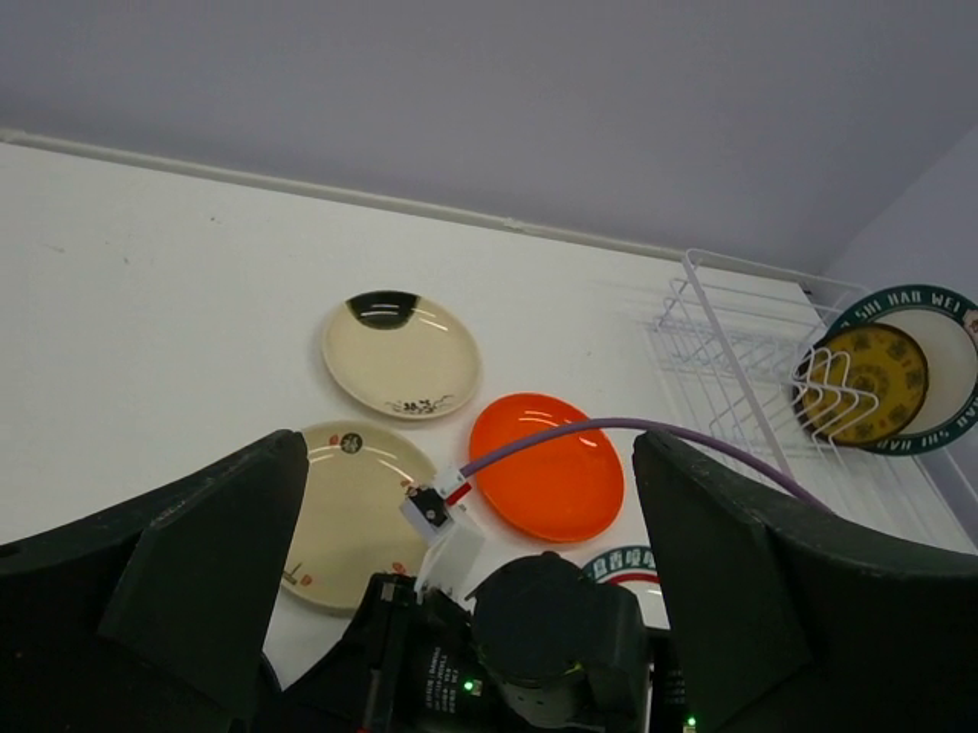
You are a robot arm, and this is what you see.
(1) How far forward, along the gripper's axis, is the cream plate @ [399, 351] from the tips of the jaws?
Solution: 11.5 in
(2) How far away from the fingertips is the smooth orange-red round plate @ [558, 489]?
Solution: 15.6 in
(3) Left/right offset of the cream plate @ [399, 351] with respect to the end effector?
Solution: left 3.2 in
